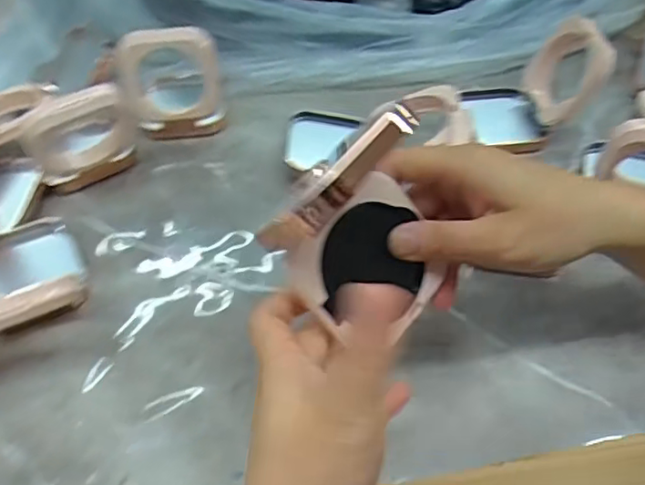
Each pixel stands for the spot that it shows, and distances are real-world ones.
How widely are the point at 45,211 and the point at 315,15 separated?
0.931ft

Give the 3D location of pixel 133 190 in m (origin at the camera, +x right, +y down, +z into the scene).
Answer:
(-0.160, -0.044, 0.506)

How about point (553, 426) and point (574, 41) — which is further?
point (574, 41)

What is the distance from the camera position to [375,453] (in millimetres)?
209

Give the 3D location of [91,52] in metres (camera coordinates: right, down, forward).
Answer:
(-0.213, -0.176, 0.552)

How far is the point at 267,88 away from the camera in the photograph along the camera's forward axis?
0.57 meters

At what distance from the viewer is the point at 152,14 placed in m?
0.57

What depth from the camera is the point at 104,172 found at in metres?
0.49

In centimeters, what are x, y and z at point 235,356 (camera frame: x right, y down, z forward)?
(-5.5, 7.2, 38.1)

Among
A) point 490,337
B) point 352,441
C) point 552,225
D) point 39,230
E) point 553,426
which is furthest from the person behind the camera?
point 39,230

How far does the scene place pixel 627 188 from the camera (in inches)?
12.18

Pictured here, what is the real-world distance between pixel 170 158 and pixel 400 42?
9.18 inches

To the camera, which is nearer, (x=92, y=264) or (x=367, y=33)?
(x=92, y=264)

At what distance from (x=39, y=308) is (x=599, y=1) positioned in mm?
572

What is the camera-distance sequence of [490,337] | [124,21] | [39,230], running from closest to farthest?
[490,337] → [39,230] → [124,21]

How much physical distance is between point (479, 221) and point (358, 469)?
0.470 ft

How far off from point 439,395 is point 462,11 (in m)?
0.35

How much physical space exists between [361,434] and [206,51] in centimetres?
39.5

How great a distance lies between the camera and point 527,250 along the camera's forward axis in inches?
11.38

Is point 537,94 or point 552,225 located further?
point 537,94

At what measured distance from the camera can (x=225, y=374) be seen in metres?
0.38

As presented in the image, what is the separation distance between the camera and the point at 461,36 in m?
0.56

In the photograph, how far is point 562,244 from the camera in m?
0.29
